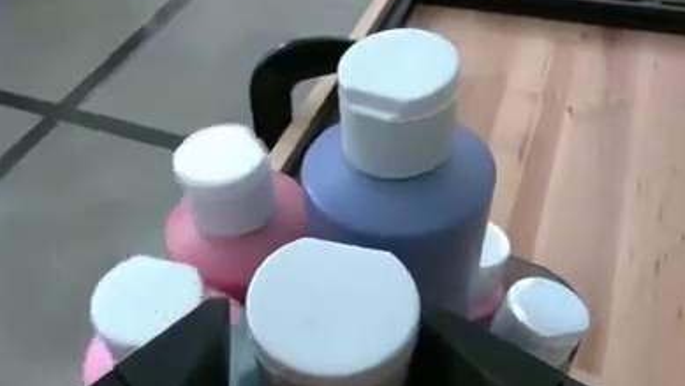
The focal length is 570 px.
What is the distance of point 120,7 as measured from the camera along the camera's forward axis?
236.7 centimetres

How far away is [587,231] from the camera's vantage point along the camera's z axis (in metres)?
0.359

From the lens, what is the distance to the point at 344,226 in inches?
5.48

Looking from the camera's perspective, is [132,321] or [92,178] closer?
[132,321]

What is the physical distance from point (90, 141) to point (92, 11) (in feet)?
2.938

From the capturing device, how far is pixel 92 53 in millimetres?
2118

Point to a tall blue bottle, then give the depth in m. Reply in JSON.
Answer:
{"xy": [397, 180], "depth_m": 0.140}

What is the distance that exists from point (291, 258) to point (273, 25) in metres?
2.220

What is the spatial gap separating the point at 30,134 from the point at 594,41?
5.827ft

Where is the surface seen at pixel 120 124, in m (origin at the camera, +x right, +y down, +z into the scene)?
(-0.726, -0.225, 1.809)

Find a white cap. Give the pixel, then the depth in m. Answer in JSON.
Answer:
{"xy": [333, 312], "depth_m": 0.092}

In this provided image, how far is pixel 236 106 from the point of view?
1853 mm

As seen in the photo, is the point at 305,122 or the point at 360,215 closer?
the point at 360,215

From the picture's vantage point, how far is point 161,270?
0.131 meters

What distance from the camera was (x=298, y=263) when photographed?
0.323 ft

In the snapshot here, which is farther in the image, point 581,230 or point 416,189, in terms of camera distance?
point 581,230

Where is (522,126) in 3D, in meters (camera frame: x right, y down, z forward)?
(0.126, -0.047, 0.429)

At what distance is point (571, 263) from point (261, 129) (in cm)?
24.1

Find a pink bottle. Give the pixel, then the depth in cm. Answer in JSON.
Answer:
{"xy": [224, 205], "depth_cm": 15.6}

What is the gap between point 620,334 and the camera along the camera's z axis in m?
0.310
